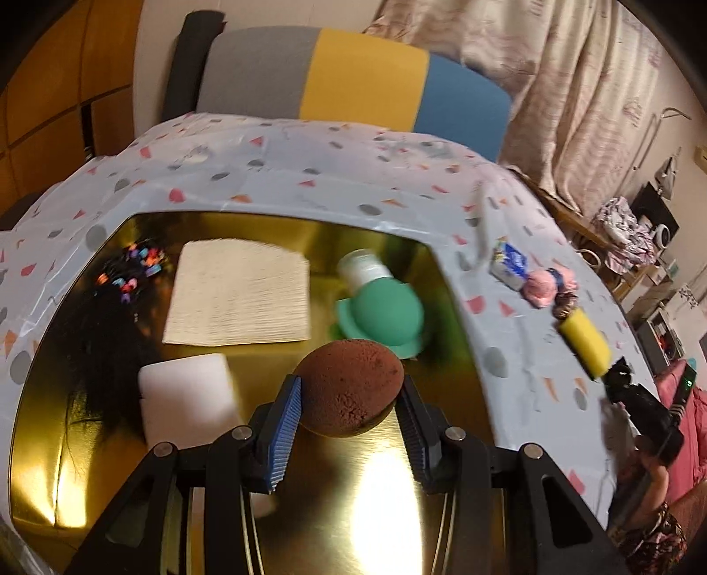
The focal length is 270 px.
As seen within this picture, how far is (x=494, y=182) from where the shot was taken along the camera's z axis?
0.507m

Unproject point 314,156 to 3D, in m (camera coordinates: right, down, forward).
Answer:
(-0.063, -0.287, 0.454)

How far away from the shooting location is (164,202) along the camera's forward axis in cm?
26.1

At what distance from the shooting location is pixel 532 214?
0.514m

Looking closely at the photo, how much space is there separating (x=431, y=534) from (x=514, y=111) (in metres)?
1.367

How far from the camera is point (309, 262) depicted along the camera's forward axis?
234mm

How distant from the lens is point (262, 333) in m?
0.171

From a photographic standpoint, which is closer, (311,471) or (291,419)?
(291,419)

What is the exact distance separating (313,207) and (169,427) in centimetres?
28.6

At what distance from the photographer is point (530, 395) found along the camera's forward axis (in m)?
0.212

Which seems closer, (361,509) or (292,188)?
(361,509)

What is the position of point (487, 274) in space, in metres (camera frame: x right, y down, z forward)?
(0.186, -0.046, 0.326)

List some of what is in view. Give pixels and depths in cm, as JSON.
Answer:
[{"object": "gold tray", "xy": [398, 509], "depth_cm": 13.1}, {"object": "white block", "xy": [186, 398], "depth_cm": 12.3}, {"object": "white cap", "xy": [364, 271], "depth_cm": 20.6}, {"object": "brown round sponge", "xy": [349, 389], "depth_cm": 11.5}, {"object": "cream cloth", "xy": [241, 299], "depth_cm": 17.7}]

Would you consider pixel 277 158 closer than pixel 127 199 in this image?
No

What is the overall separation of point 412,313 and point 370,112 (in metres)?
0.834

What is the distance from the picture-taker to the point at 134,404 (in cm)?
11.1

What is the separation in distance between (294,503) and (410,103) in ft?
3.313

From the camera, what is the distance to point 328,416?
0.361 ft
